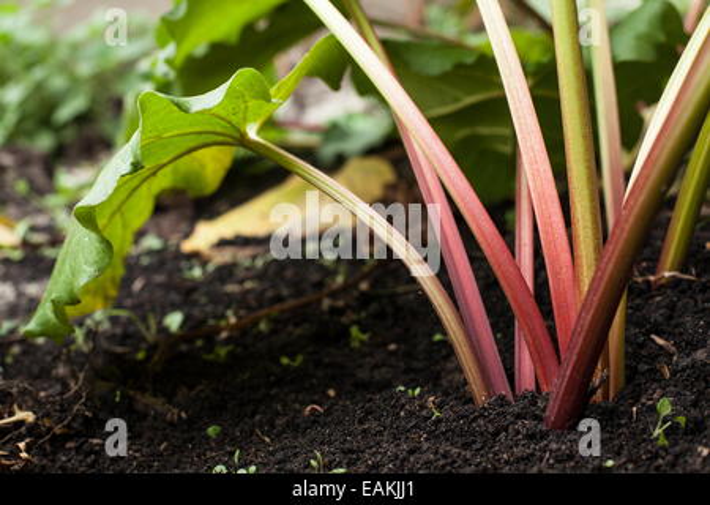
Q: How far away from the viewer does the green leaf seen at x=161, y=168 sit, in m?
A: Estimated at 0.776 m.
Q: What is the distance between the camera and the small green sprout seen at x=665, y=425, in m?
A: I'd say 0.637 m.
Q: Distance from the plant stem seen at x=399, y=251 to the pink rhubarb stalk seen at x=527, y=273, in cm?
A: About 8.0 cm apart.
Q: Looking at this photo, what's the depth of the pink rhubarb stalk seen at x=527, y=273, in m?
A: The depth is 0.731 m.
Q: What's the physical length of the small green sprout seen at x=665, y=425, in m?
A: Around 0.023 m, longest side.
